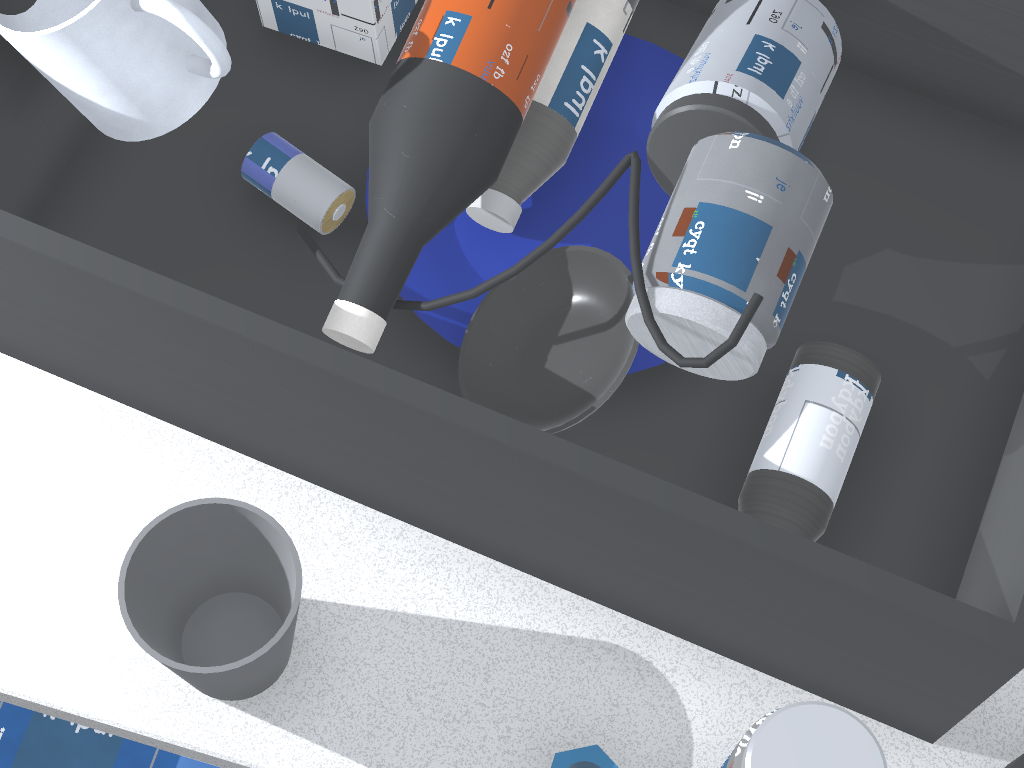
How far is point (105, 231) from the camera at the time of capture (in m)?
1.015

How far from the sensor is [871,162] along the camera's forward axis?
105.6 centimetres

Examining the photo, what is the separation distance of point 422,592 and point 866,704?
243 millimetres

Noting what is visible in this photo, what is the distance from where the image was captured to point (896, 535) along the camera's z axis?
3.140 feet

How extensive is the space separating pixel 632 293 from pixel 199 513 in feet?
0.838

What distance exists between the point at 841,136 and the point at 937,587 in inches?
11.47

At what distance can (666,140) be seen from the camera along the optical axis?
94.0 cm

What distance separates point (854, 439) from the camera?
3.082ft

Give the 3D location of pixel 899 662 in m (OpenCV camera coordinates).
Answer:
(0.187, 0.134, 0.828)

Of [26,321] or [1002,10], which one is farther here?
[1002,10]

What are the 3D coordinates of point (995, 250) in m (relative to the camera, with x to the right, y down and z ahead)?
(0.291, -0.080, 1.034)

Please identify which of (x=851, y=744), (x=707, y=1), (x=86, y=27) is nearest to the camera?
(x=851, y=744)

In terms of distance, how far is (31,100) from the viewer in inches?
37.74

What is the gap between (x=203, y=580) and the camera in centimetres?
90.5

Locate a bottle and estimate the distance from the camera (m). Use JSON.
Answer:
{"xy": [441, 139], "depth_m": 0.900}

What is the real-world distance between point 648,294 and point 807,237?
8.7 centimetres

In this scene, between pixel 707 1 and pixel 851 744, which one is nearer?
pixel 851 744

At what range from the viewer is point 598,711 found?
0.913 m
